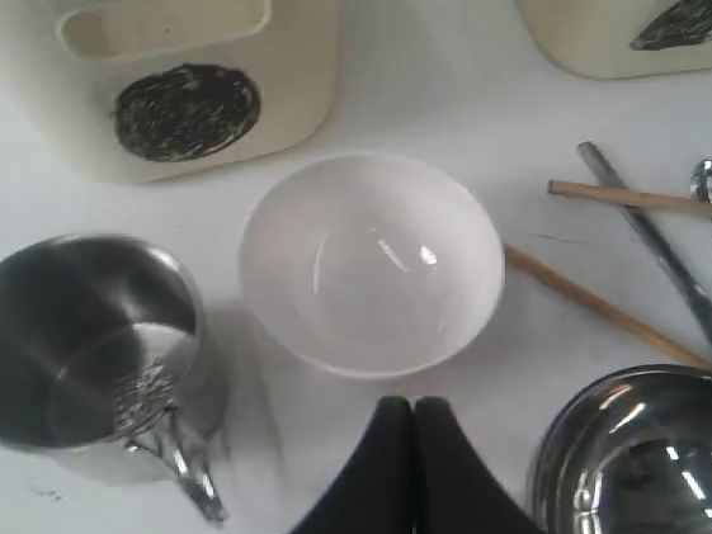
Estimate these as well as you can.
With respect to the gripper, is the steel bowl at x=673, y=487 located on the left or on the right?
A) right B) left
A
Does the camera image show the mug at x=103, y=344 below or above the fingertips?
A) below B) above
B
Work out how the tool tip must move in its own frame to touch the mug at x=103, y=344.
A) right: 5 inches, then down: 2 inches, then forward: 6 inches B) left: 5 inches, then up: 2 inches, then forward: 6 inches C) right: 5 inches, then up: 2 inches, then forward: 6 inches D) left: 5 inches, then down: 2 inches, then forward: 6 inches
D
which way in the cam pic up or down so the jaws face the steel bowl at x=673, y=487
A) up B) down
B
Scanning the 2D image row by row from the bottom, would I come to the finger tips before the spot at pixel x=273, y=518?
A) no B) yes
A
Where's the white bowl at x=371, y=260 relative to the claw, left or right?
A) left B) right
A
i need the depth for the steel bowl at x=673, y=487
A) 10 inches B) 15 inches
A
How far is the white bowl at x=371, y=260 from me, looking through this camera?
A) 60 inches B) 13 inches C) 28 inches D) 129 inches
B
